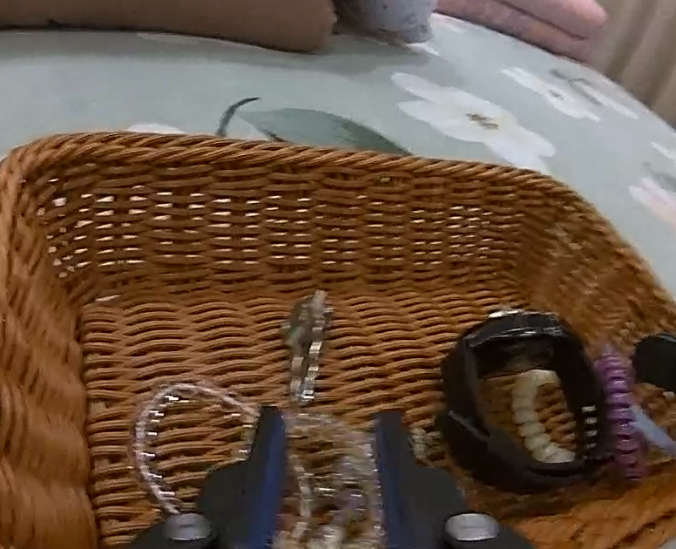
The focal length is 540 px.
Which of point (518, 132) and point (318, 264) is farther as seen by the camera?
point (518, 132)

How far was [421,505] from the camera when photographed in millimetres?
85

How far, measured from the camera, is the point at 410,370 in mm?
209

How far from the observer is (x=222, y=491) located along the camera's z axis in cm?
8.4

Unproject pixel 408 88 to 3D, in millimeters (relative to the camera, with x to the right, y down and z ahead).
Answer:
(77, -203, 560)

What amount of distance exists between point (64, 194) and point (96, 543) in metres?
0.120

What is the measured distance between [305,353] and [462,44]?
0.866 metres

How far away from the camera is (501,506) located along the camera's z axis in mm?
169

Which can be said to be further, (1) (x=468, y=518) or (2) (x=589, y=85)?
(2) (x=589, y=85)

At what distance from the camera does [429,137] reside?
18.28 inches

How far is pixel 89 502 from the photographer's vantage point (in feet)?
0.443

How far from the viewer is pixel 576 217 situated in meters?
0.278

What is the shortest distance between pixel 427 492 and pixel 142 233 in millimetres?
154

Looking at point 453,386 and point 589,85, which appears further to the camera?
point 589,85

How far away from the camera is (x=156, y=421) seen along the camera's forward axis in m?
0.159

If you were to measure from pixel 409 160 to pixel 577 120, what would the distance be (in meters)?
0.629

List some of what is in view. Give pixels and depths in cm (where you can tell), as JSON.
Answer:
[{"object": "clear beaded bracelet", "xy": [190, 436]}, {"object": "white beaded bracelet", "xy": [534, 429]}, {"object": "purple beaded bracelet", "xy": [621, 410]}, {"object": "floral bedspread", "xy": [520, 105], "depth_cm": 67.8}, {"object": "brown woven basket", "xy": [206, 228], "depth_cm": 21.1}]

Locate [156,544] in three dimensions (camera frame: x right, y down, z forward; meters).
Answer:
(-0.026, 0.039, 0.068)
